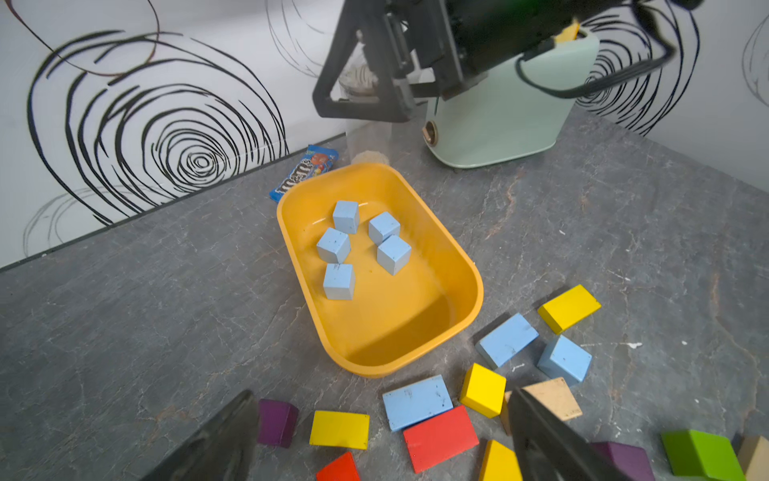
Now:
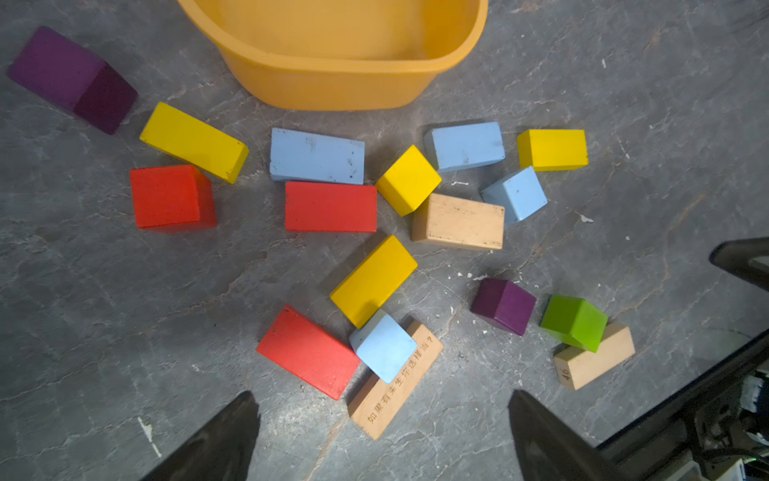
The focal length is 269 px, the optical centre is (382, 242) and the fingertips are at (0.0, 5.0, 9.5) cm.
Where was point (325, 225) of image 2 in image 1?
[442, 455]
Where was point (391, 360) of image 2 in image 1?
out of view
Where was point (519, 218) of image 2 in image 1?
[580, 379]
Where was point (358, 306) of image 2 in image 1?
out of view
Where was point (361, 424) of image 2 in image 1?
out of view
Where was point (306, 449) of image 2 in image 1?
out of view
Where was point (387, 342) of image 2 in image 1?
out of view
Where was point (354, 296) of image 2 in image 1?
out of view
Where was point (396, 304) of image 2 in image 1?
out of view
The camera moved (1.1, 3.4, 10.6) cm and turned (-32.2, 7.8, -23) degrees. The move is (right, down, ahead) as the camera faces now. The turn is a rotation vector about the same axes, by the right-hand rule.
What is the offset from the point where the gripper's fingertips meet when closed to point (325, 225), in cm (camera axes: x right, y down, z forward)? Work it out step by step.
In image 1: (442, 455)
Lens distortion: small, but non-square pixels can throw off triangulation
Depth ~ 17.6 cm
Right of the camera = (x - centre x) * depth / focal length = (325 - 382) * 17.6 / 269 = -3.7 cm
Down from the camera = (y - centre y) * depth / focal length = (225 - 242) * 17.6 / 269 = -1.1 cm
Offset = (right, down, depth) - fingertips = (-3.7, -1.1, 17.6) - (0.0, 5.0, 9.5) = (-3.7, -6.1, 8.1) cm
Between the fingers? no
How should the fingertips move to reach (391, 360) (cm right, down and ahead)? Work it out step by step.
In image 1: out of view, so can't triangulate
Depth ~ 16.7 cm
Right of the camera ~ 0.6 cm
Down from the camera ~ 6.8 cm
Offset = (right, down, depth) - fingertips = (0.6, 6.8, 16.7) - (0.0, 5.0, 9.5) = (0.6, 1.8, 7.2) cm
Between the fingers? no
